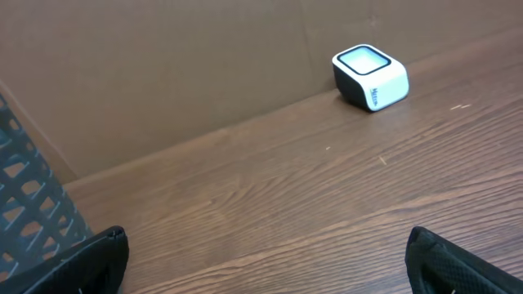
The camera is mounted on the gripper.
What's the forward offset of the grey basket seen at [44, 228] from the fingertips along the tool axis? 93 millimetres
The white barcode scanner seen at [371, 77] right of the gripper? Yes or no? yes
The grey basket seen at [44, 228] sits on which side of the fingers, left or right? left
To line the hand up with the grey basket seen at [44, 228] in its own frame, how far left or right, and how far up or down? 178 millimetres left, 82 millimetres down
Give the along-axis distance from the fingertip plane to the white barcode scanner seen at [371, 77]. 396 millimetres
